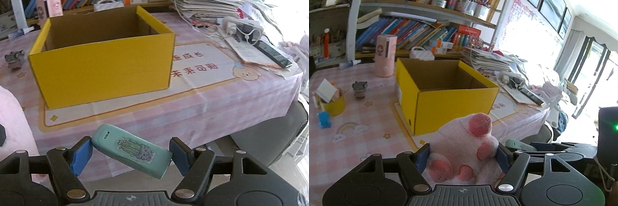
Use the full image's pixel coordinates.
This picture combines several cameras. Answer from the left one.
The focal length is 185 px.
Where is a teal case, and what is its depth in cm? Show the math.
Position in the image: (131, 151)
Opposite edges: (124, 164), (137, 136)
Size in pixels = √((137 − 124)² + (164 − 136)²) = 31 px
Real size ≈ 2.1 cm
Depth = focal length × real size / size in pixels = 185 × 2.1 / 31 = 12.5 cm
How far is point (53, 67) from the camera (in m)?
0.269
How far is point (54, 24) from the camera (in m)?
0.412
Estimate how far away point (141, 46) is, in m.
0.285
